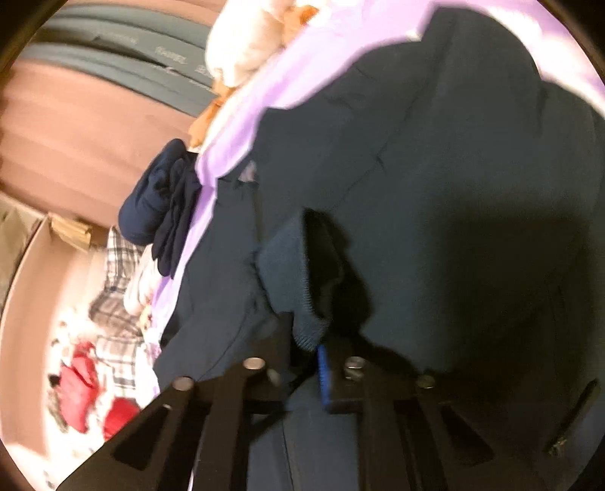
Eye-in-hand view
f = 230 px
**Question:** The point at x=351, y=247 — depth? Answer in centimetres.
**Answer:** 12.3 centimetres

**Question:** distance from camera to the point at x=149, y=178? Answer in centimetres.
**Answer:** 47.9 centimetres

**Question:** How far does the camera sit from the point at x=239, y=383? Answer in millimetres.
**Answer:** 68 millimetres

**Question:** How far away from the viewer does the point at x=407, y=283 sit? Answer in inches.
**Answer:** 3.7 inches

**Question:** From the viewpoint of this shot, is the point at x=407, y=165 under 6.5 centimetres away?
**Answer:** no

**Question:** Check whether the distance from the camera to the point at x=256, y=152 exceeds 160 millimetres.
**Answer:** yes

